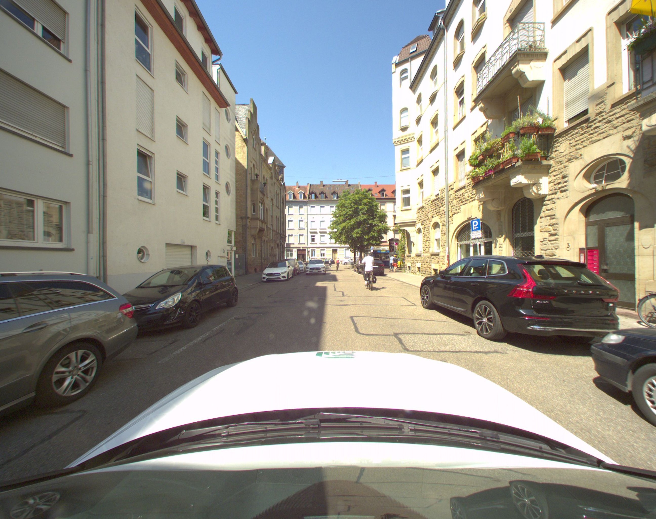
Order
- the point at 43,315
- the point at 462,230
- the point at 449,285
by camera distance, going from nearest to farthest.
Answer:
the point at 43,315 → the point at 449,285 → the point at 462,230

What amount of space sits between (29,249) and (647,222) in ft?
49.2

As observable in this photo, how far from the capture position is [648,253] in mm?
5576

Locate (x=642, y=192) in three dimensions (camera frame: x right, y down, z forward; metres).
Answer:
(7.12, -1.49, 5.63)

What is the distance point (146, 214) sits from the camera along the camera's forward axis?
34.1 ft

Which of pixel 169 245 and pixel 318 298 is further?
pixel 169 245

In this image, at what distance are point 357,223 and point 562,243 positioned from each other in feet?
84.3

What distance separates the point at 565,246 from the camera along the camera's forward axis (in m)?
7.57

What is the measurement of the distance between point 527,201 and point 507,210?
2.58 ft

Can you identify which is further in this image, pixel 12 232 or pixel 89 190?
pixel 89 190

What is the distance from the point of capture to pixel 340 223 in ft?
110

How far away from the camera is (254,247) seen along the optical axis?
85.5 feet

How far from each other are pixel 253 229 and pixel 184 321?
1938 centimetres

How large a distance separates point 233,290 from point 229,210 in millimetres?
12447

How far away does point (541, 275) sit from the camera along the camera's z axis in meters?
4.17

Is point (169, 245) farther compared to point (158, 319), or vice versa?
point (169, 245)

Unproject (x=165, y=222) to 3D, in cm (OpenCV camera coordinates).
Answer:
(-786, -163, 1157)

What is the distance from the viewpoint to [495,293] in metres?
4.55

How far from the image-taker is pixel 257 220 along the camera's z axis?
2382 centimetres

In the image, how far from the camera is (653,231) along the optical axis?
18.0ft

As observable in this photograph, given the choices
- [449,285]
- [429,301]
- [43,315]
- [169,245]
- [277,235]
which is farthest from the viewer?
[277,235]

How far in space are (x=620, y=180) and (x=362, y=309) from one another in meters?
7.20

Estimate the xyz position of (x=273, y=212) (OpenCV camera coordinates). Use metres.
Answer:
(-8.10, -6.20, 33.77)
